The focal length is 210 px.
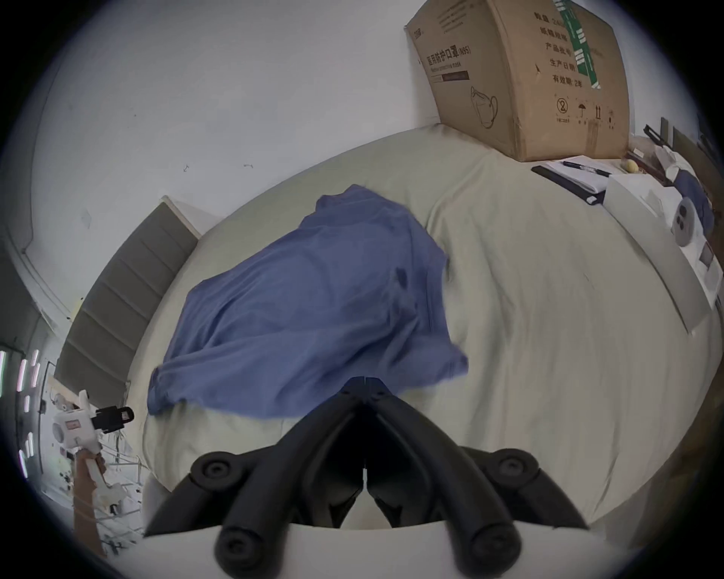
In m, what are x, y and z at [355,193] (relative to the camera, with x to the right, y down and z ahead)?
(-0.015, -0.212, 0.442)

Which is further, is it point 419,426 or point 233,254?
point 233,254

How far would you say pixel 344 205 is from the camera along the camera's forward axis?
1.349 feet

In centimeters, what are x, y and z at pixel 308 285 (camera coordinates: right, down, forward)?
(-8.0, -0.7, 31.7)

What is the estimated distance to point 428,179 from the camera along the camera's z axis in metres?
0.401

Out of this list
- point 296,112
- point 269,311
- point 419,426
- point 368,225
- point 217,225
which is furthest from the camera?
point 217,225

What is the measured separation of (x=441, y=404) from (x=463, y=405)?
0.020m

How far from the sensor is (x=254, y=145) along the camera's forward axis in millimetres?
781

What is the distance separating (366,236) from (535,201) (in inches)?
11.58

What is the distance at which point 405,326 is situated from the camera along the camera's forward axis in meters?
0.216

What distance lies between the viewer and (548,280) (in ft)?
0.602

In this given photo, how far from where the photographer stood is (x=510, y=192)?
0.953 ft

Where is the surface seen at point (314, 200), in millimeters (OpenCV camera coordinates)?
(-130, -246, 549)

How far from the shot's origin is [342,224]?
380 millimetres

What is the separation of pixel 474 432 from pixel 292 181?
98.1 centimetres

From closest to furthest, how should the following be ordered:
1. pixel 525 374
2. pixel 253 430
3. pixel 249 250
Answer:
pixel 525 374 < pixel 253 430 < pixel 249 250

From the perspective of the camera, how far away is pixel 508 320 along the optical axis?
7.12 inches

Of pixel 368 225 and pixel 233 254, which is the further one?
pixel 233 254

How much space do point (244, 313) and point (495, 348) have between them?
36.4cm

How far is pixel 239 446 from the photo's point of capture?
199 millimetres

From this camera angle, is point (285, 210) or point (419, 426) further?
point (285, 210)

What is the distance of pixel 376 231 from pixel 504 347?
24.7cm

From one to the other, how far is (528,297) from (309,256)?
0.326m
